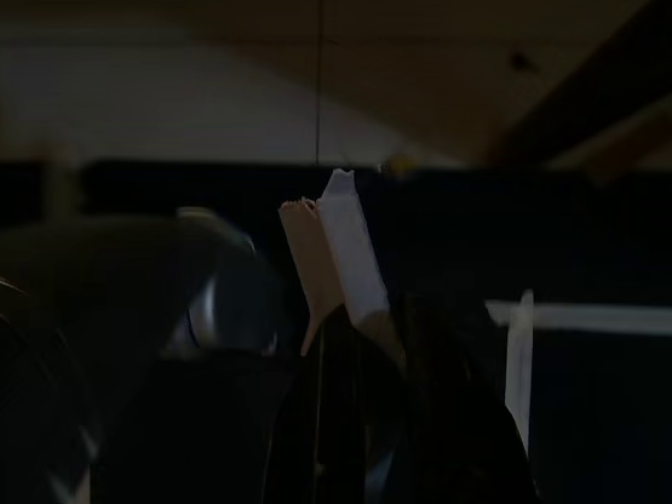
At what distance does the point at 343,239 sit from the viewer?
9.4 centimetres

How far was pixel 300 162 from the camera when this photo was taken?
0.699 metres

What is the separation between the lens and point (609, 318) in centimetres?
63.6

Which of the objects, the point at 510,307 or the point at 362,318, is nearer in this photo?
the point at 362,318

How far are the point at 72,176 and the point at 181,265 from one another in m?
0.584

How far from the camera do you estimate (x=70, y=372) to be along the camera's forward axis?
0.561ft

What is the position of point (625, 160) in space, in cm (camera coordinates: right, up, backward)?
(38.7, 12.2, -64.9)

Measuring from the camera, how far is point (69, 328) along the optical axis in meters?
0.173

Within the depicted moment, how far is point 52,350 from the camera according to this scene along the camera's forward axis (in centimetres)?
16.3

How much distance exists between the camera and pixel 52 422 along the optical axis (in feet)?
0.535

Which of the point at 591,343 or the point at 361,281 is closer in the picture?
the point at 361,281

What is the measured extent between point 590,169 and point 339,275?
2.176 feet

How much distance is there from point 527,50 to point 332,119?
0.971 ft

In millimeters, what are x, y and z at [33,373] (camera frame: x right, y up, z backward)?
(-96, -39, -155)

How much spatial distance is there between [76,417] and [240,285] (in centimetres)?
17.5

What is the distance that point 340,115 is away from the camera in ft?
2.299

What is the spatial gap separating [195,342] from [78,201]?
53.5cm

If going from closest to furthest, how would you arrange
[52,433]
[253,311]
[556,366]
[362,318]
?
[362,318] → [52,433] → [253,311] → [556,366]

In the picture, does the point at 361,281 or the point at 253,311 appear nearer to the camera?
the point at 361,281

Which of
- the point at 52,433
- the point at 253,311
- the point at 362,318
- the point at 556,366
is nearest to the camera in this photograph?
the point at 362,318

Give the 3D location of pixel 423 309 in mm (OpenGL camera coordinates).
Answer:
(16, -11, -92)

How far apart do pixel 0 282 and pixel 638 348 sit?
2.283 feet

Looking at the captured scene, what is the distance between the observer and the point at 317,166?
695mm
